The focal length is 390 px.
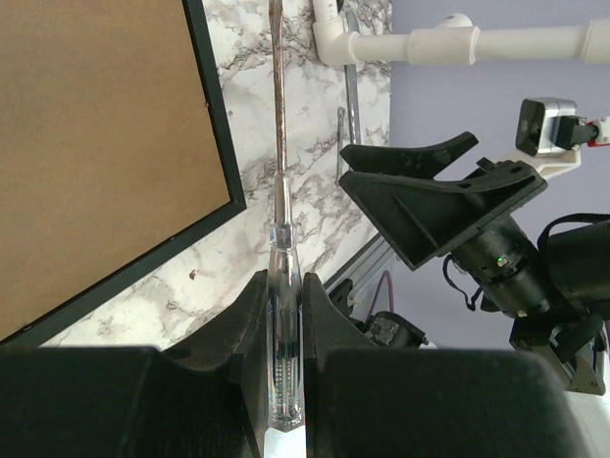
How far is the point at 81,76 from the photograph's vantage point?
239mm

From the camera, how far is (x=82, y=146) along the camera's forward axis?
0.247m

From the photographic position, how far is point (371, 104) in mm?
592

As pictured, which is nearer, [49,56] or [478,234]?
[49,56]

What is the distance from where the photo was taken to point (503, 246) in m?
0.297

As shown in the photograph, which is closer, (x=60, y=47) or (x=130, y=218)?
(x=60, y=47)

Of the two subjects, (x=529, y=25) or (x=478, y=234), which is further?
(x=529, y=25)

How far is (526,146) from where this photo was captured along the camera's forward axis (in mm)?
303

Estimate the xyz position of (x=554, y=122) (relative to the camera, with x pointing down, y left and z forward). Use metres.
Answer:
(-0.078, -0.181, 0.276)

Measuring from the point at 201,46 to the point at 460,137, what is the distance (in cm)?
23.6

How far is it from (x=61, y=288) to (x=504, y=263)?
324mm

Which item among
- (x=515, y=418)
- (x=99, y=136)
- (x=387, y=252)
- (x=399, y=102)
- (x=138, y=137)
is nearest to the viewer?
(x=515, y=418)

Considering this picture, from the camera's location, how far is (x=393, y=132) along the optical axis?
694mm

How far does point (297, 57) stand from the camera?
16.76 inches

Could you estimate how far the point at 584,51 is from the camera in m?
0.315

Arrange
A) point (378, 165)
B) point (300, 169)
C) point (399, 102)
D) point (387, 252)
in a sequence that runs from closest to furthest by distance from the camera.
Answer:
point (378, 165) < point (300, 169) < point (399, 102) < point (387, 252)

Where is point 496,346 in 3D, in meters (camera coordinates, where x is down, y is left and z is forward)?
(0.241, -0.393, 0.779)

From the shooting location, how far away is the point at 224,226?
1.255ft

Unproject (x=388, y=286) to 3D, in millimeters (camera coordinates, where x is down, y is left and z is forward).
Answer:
(118, -171, 784)

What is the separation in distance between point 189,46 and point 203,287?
214mm

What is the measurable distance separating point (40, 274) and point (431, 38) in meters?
0.384

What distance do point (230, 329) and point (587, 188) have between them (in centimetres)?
66.1

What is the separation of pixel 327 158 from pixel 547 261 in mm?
296
